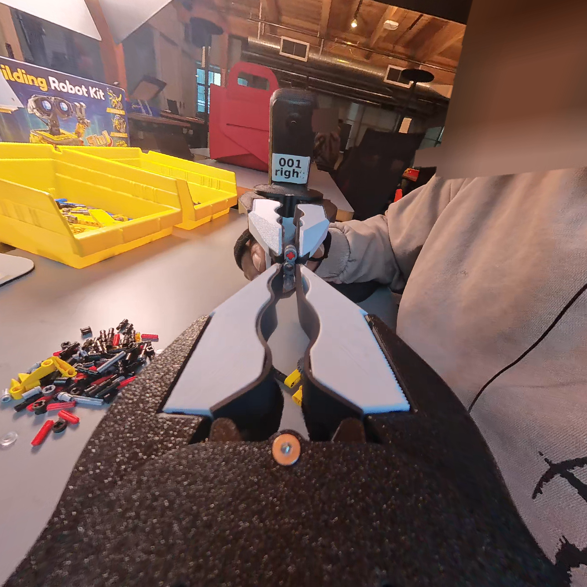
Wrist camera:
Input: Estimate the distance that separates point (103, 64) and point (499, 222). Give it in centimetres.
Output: Straight line: 81.1 centimetres.
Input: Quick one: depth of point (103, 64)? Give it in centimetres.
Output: It's roughly 54.1 centimetres from the lens.
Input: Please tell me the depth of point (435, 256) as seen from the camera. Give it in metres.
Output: Depth: 0.286 metres.
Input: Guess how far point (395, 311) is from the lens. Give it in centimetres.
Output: Somewhere near 41.0 centimetres.
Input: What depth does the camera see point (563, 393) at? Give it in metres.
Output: Looks like 0.157 metres.
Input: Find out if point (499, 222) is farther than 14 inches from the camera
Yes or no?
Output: No
